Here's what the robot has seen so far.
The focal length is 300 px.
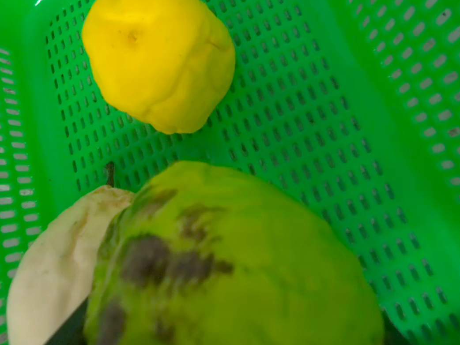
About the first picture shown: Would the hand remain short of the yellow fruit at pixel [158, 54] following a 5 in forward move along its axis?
no

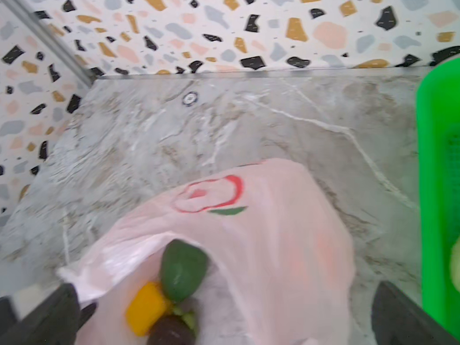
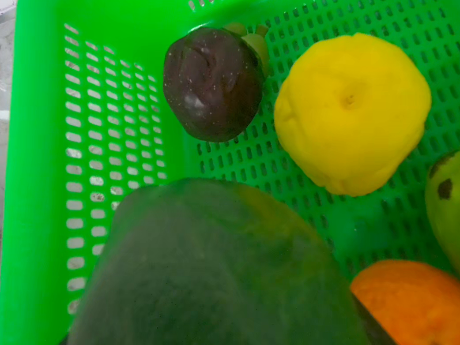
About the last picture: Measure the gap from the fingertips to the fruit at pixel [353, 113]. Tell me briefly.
3.1 in.

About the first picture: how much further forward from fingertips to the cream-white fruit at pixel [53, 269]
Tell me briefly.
I'd say 0.8 in.

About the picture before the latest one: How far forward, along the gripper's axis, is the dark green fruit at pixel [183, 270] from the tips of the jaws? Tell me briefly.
Roughly 8.7 in.

